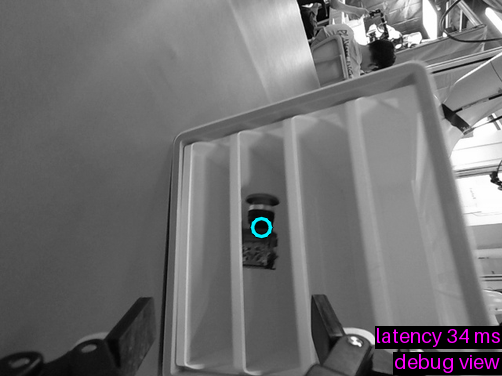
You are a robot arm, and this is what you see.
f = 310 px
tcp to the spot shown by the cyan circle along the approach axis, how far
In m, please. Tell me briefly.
The spot shown by the cyan circle: 0.168 metres.
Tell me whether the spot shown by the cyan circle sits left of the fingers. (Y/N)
N
